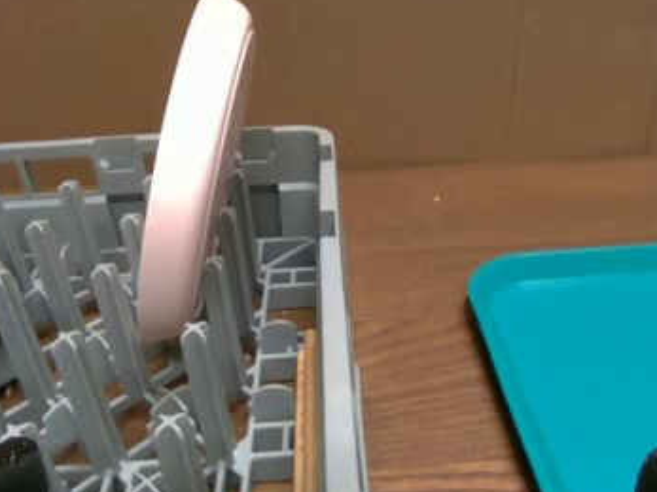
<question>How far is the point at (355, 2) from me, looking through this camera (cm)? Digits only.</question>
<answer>53.7</answer>
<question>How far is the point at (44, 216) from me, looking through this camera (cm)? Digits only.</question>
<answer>44.0</answer>
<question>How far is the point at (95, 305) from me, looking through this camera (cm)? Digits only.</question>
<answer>40.7</answer>
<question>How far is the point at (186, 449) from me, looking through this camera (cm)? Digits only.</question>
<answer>20.1</answer>
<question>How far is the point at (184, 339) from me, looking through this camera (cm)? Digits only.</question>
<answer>24.1</answer>
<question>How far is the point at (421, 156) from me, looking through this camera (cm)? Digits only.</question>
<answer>61.1</answer>
